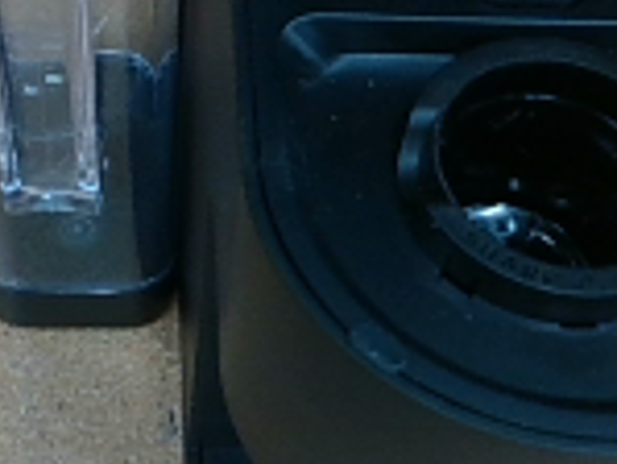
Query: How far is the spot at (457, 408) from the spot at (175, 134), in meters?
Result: approximately 0.231 m
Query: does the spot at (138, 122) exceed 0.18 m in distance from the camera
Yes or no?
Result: yes
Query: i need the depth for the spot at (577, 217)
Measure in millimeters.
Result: approximately 269 mm
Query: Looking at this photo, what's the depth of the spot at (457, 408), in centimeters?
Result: approximately 20.6 cm
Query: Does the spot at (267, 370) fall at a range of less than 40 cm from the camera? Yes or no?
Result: yes
